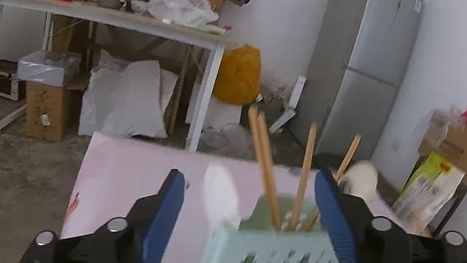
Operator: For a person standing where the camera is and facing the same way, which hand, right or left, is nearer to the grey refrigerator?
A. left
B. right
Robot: B
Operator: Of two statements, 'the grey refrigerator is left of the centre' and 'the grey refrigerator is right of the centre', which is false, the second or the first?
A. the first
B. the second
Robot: A
